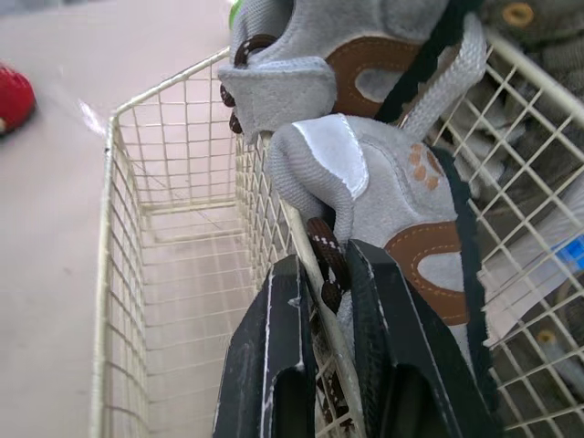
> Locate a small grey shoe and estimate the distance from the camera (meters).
x=383, y=182, 0.111 meters
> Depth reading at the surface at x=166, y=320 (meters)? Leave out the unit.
0.239
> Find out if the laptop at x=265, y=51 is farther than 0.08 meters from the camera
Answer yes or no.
Not visible.
